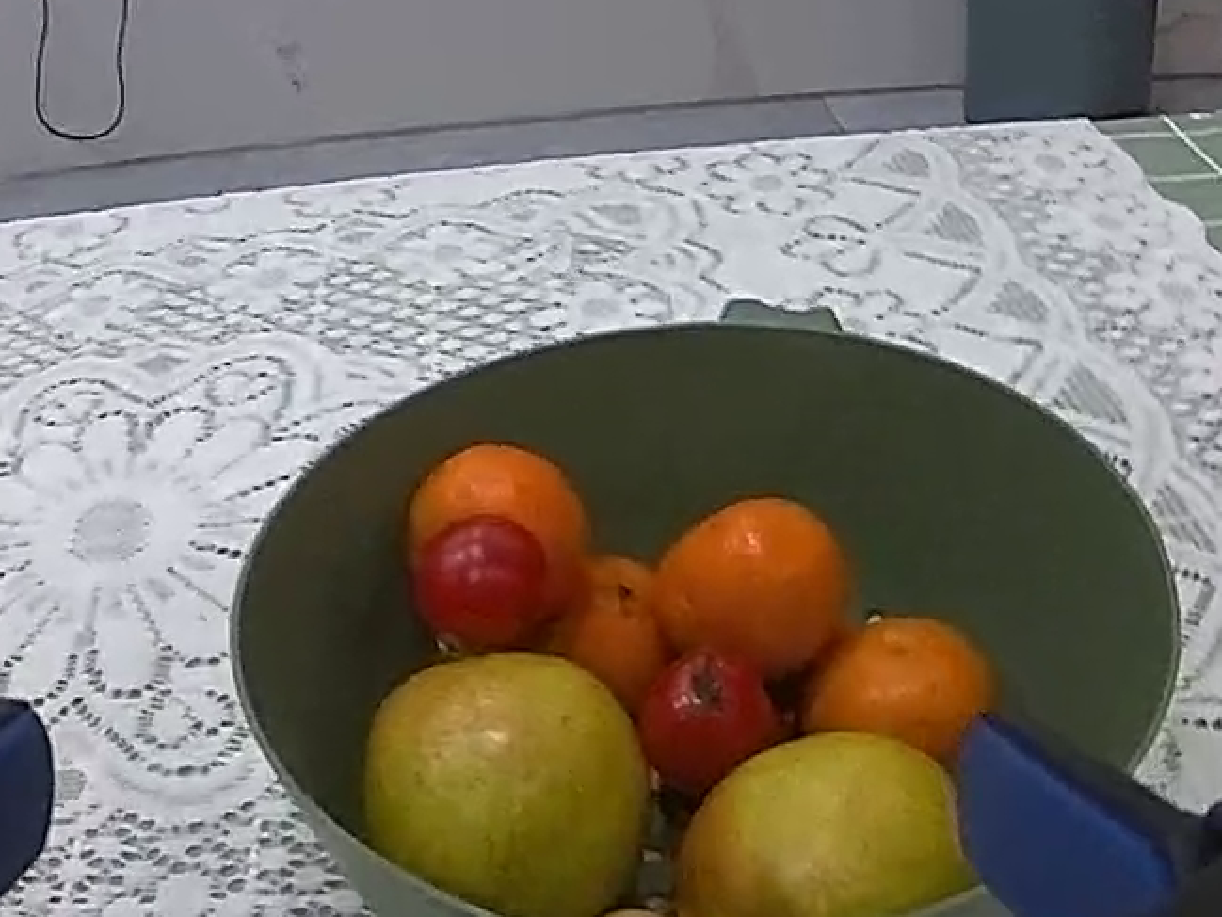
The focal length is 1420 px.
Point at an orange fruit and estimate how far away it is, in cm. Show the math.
Position in the image: (755, 579)
Opposite edges: (665, 554), (844, 608)
Size in the image = √((844 − 665)² + (608 − 554)²) = 187 px
Actual size ≈ 4.4 cm
Depth = focal length × actual size / size in the image = 1420 × 4.4 / 187 = 33.4 cm
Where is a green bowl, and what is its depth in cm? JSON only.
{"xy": [976, 511], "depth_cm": 33.9}
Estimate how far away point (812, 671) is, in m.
0.330
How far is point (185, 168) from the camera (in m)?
1.867
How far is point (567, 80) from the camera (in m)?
1.864
